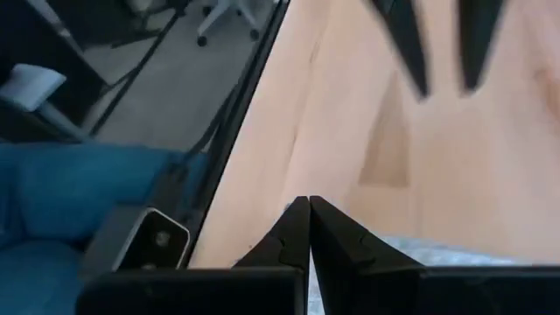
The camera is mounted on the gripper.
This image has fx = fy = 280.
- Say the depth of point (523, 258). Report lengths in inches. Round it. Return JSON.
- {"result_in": 6}
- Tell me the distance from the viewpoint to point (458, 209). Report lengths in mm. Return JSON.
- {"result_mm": 161}
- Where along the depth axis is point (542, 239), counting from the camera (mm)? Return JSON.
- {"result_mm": 144}
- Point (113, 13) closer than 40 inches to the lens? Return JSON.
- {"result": false}
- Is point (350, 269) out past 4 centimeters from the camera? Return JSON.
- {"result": true}
